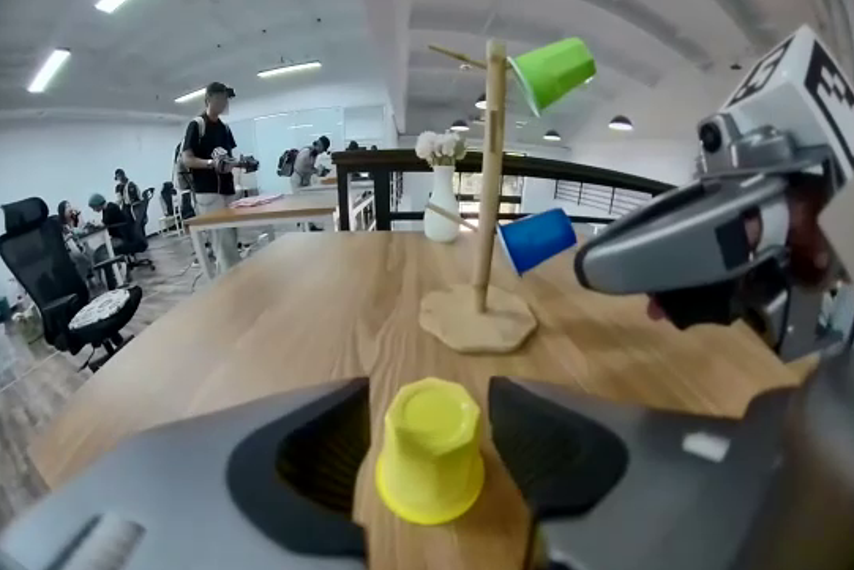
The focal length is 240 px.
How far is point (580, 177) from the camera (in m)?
0.886
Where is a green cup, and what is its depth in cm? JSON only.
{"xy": [554, 70], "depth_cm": 17.6}
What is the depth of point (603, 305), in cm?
34.0
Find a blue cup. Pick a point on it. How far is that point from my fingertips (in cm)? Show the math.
Where the fingertips would meet: at (441, 370), depth ≈ 11.0 cm
Blue cup: at (537, 237), depth ≈ 24.5 cm
Ahead = object depth - fingertip depth = 24.5 - 11.0 = 13.5 cm
Right of the fingertips ≈ 11.4 cm
Down from the fingertips ≈ -7.9 cm
Distance = √(ahead² + right² + down²) = √(13.5² + 11.4² + (-7.9)²) = 19.4 cm
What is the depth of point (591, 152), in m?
5.380
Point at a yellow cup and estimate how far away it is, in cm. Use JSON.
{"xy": [428, 474], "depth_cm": 10.8}
